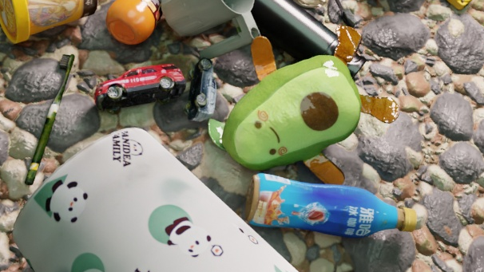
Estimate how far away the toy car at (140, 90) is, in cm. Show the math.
Opposite edges: (94, 96), (185, 78)
Real span ~ 12.3 cm
Apparent span = sqrt((185 - 94)**2 + (96 - 78)**2) = 93 px
Focal length ~ 730 px
Distance = focal length * real span / apparent span = 730 * 12.3 / 93 = 96.5 cm
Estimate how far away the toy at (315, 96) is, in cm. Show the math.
Opposite edges: (211, 120), (395, 119)
Real span ~ 24.4 cm
Apparent span = sqrt((395 - 211)**2 + (120 - 119)**2) = 184 px
Distance = focal length * real span / apparent span = 730 * 24.4 / 184 = 96.8 cm
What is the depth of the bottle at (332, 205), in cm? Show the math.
Opposite edges: (248, 197), (419, 219)
Real span ~ 22.0 cm
Apparent span = sqrt((419 - 248)**2 + (219 - 197)**2) = 172 px
Distance = focal length * real span / apparent span = 730 * 22.0 / 172 = 93.4 cm
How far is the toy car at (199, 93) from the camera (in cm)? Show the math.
Opposite edges: (207, 58), (199, 122)
Real span ~ 8.8 cm
Apparent span = sqrt((207 - 199)**2 + (122 - 58)**2) = 64 px
Distance = focal length * real span / apparent span = 730 * 8.8 / 64 = 100.4 cm
